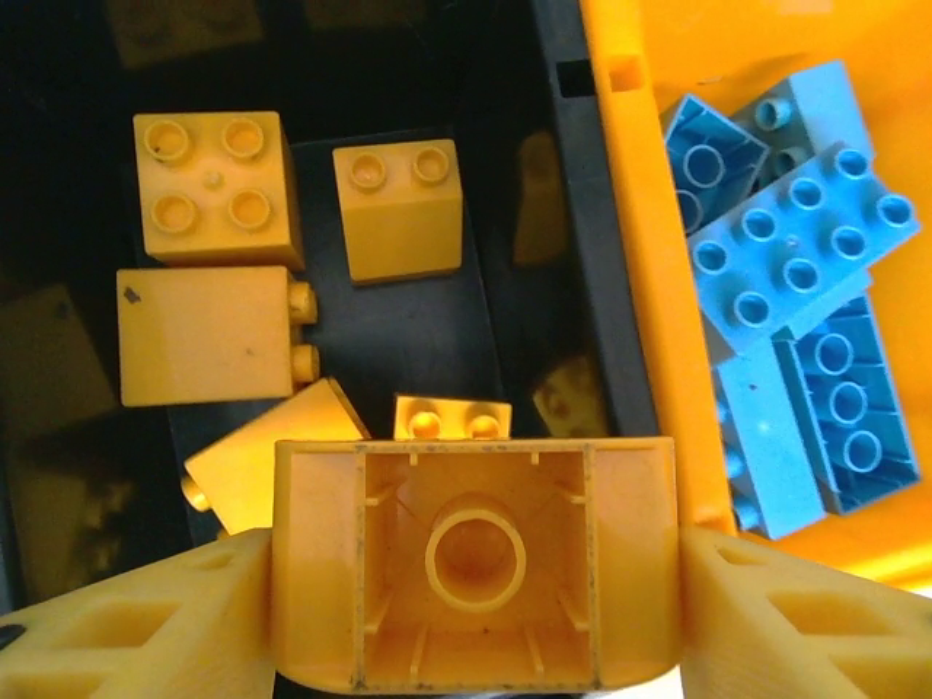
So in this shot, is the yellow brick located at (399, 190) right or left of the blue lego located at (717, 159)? Left.
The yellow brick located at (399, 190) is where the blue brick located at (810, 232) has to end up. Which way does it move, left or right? Left.
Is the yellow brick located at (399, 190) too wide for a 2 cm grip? Yep.
